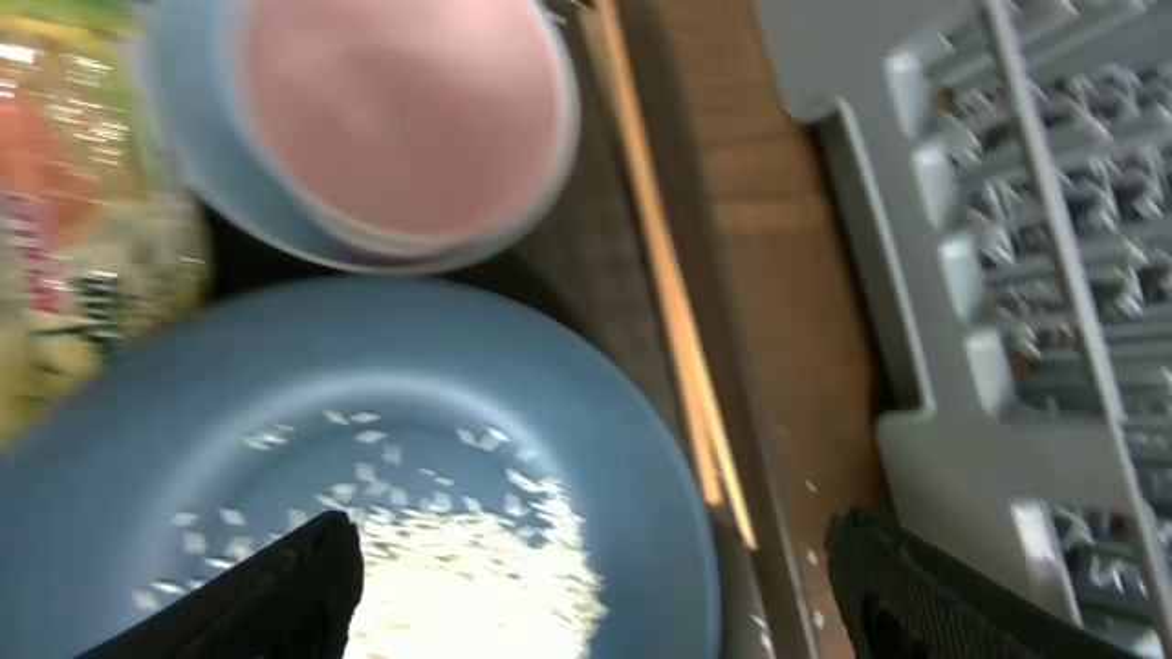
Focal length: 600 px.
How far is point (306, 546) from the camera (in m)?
0.083
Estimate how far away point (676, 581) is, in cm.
20.1
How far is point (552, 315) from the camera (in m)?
0.236
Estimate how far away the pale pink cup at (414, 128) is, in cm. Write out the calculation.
Actual span: about 7.5 cm
Edge pixels: (246, 128), (577, 128)
Apparent span = 577 - 246 = 331 px
Depth = focal length * actual span / apparent span = 600 * 7.5 / 331 = 13.6 cm
